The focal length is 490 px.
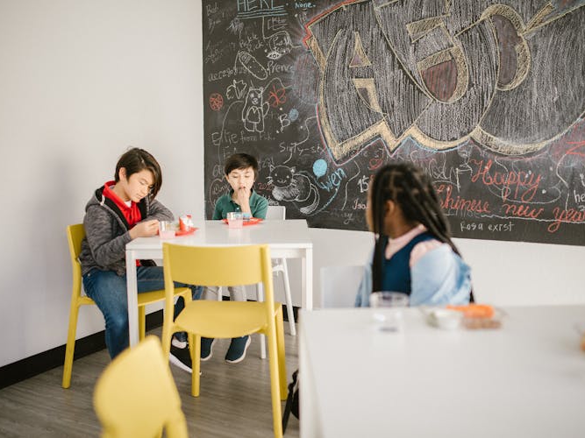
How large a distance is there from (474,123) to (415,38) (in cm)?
65

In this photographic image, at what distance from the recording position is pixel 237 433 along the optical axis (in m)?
2.11

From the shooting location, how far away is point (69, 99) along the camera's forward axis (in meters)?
2.86

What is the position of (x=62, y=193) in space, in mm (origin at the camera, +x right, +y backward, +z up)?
(-1330, -2856, 150)

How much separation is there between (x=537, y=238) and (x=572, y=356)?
6.32 ft

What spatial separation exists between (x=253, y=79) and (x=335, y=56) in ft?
2.21

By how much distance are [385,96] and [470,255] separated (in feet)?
3.73

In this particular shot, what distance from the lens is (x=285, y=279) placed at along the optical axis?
10.5 ft

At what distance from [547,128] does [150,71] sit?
257 centimetres

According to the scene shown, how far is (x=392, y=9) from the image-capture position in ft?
10.2

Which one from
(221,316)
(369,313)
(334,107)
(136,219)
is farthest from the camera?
(334,107)

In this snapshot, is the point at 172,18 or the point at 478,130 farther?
the point at 172,18

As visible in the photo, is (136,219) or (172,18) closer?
(136,219)

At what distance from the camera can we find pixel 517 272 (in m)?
2.92

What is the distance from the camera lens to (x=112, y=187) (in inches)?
105

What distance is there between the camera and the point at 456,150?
2.99 m

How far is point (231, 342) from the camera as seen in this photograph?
2.88m

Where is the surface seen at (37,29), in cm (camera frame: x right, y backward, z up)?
(-138, -267, 103)

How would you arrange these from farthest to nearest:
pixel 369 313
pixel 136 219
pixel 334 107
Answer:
pixel 334 107, pixel 136 219, pixel 369 313

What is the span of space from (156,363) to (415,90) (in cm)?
259

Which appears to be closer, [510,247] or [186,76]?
[510,247]

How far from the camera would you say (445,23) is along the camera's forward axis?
294 cm

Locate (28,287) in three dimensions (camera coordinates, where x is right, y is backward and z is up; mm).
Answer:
(-1447, -2703, -377)
